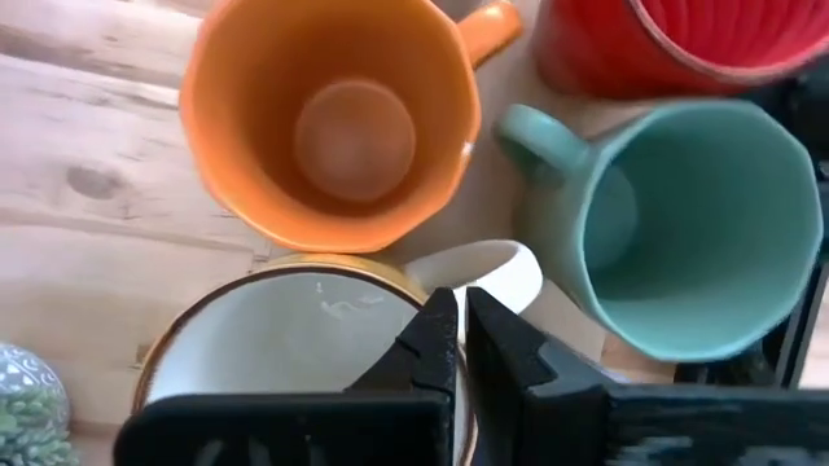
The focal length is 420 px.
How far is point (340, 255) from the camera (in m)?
0.129
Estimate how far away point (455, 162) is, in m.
0.131
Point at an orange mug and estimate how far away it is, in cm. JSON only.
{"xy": [329, 102], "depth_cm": 21.0}
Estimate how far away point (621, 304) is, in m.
0.186
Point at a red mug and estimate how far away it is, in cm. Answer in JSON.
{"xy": [619, 49], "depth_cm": 13.9}
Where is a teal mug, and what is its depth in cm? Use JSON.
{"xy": [669, 224], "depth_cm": 20.7}
